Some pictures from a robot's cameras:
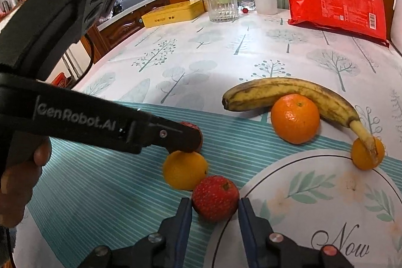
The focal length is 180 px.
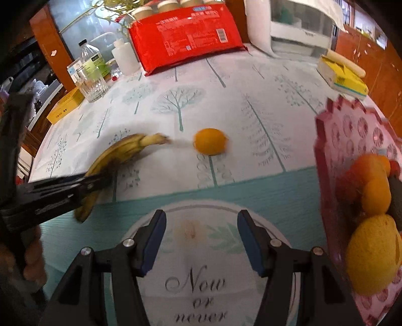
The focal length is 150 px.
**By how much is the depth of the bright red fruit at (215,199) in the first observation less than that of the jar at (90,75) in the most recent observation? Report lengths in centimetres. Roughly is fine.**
16 cm

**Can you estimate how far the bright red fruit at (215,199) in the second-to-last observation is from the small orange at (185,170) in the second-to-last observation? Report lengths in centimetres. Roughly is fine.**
4 cm

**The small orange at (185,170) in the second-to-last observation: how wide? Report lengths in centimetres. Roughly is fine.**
4 cm

